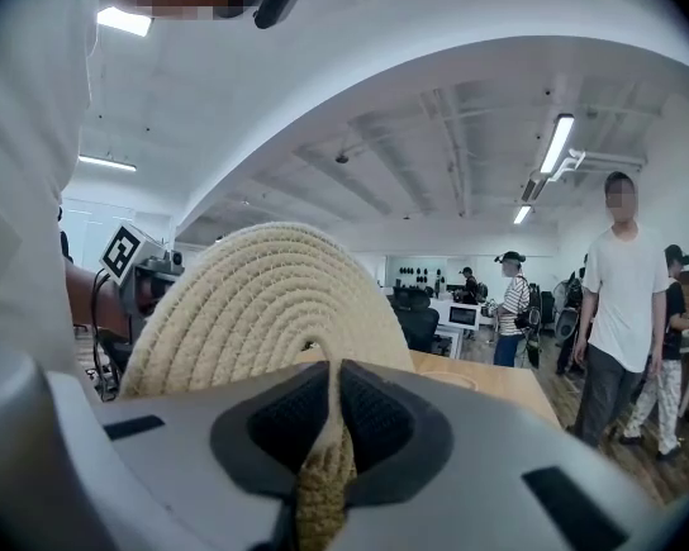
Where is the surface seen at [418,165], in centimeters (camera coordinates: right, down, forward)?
(151.2, -220.9, 341.8)

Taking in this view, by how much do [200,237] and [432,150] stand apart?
24.814 feet

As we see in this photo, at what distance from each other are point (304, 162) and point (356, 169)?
113.3 cm

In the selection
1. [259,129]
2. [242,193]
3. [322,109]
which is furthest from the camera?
[242,193]

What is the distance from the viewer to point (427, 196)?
4745 millimetres

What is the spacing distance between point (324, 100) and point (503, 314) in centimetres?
236.9

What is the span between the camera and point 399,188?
450.6 cm

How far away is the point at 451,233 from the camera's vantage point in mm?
5622

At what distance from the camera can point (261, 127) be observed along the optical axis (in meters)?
1.253

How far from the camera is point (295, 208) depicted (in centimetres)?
579.4

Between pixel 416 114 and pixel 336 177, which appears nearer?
pixel 416 114

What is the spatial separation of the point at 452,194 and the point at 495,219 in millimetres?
1971

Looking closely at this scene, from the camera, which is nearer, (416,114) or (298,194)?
(416,114)

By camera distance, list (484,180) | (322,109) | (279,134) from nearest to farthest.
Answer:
(322,109) → (279,134) → (484,180)

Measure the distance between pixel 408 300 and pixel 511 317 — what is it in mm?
1179

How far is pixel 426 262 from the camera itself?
5.970m

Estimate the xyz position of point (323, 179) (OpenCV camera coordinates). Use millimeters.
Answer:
(-489, -2313, 4277)

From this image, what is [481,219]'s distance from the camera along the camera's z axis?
5126 millimetres

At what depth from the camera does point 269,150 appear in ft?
4.186

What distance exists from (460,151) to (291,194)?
3.986 m

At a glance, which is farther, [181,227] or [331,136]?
[181,227]

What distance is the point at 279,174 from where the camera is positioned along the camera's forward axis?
4.009 meters

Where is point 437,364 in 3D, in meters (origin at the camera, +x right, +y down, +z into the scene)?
(0.523, 0.497, 0.970)
